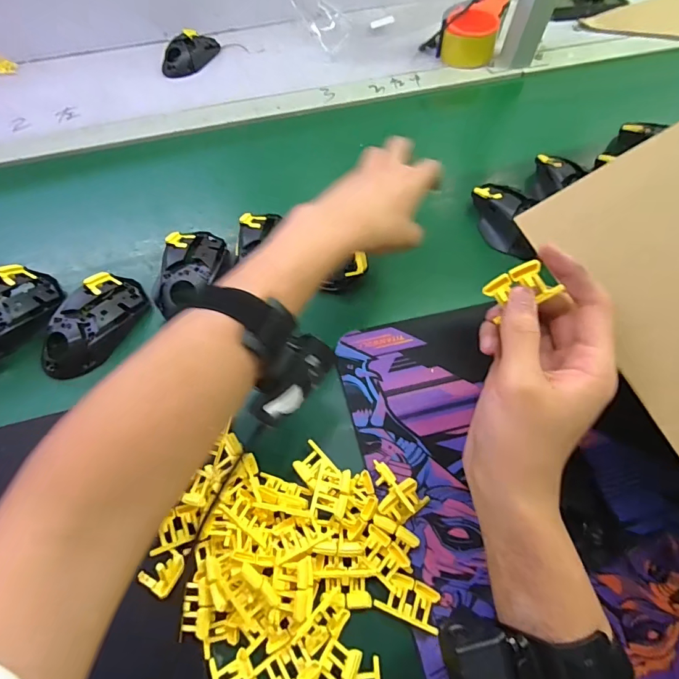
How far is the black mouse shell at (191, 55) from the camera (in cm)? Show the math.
Edge pixels: (164, 52), (219, 52)
Real size ~ 9.3 cm
Size in the image = 219 - 164 = 55 px
Focal length ~ 420 px
Distance = focal length * real size / size in the image = 420 * 9.3 / 55 = 71.0 cm
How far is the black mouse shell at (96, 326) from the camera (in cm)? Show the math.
Edge pixels: (133, 279), (48, 376)
Real size ~ 12.7 cm
Size in the image = sqrt((133 - 48)**2 + (376 - 279)**2) = 129 px
Distance = focal length * real size / size in the image = 420 * 12.7 / 129 = 41.3 cm
